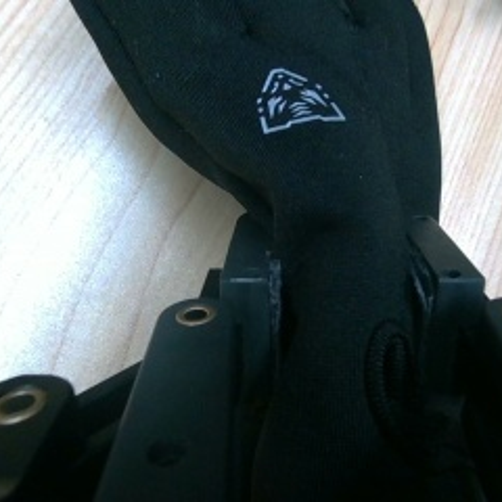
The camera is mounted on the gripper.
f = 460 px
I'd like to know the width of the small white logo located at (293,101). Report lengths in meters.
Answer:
0.014 meters.
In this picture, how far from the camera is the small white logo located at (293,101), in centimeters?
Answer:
9.5 centimeters.
